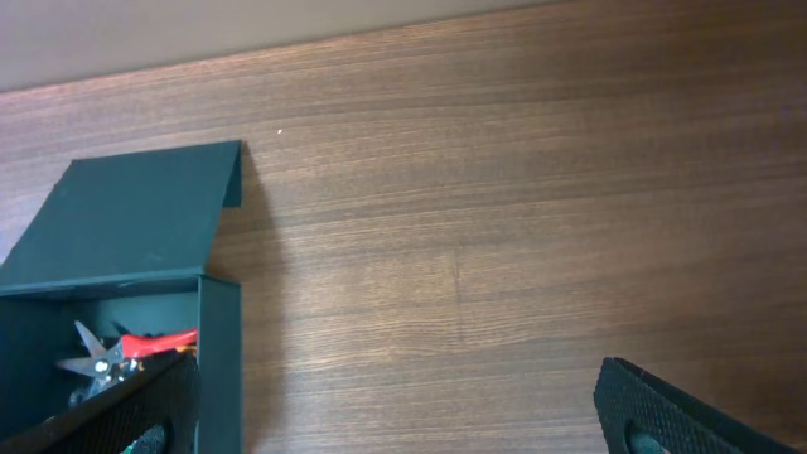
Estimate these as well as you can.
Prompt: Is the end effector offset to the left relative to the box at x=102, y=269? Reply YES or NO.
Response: NO

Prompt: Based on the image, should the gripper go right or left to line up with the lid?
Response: left

